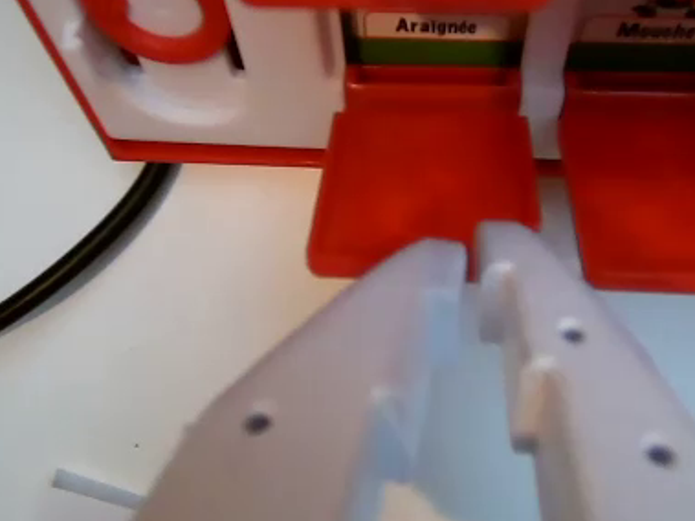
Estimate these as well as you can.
point <593, 92> depth (from camera):
3.3 inches
the thin white stick located at <98, 488> distance from lens:
5.5 inches
the thin white stick located at <98, 488> ↔ point <332, 151> distance:
3.7 inches
lens-to-point <88, 472> distance:
5.4 inches
point <44, 503> distance from lens:
5.6 inches
point <90, 46> depth estimate:
3.5 inches
